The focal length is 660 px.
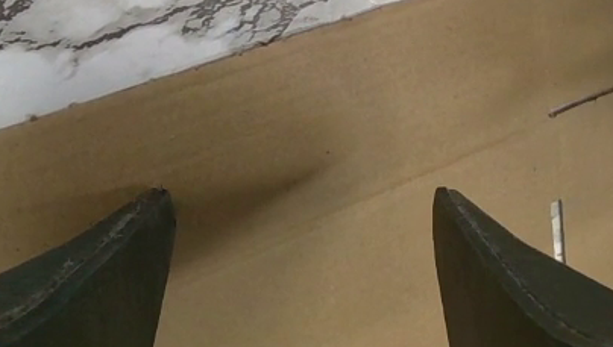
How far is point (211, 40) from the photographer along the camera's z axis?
14.7 cm

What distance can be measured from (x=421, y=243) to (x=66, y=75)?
108 millimetres

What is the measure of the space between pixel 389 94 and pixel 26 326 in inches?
4.45

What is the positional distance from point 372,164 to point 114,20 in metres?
0.08

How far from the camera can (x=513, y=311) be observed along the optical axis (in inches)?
3.34

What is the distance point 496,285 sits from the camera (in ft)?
0.31

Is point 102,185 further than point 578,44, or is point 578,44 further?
point 578,44

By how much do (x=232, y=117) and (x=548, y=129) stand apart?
3.98 inches

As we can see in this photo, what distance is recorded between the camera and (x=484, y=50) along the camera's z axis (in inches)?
7.01

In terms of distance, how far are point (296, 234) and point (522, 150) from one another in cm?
7.5

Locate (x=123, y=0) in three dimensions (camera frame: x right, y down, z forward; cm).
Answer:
(-3.8, -3.6, 13.6)

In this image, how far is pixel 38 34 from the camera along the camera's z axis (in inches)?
5.21

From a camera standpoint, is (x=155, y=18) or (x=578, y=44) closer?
(x=155, y=18)

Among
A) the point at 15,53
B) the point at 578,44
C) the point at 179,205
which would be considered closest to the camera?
the point at 15,53

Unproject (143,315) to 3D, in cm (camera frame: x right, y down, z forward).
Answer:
(-3.1, 2.7, 12.7)

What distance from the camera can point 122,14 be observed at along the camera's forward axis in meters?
0.14

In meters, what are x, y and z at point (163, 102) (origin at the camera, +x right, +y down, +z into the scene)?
(-0.032, -0.016, 0.147)

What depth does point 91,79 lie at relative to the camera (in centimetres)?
14.0

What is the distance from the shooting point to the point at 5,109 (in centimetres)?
13.5

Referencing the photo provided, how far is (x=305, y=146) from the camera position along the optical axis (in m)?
0.17

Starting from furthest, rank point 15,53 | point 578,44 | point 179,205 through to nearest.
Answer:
point 578,44
point 179,205
point 15,53

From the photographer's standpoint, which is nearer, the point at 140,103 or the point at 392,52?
the point at 140,103
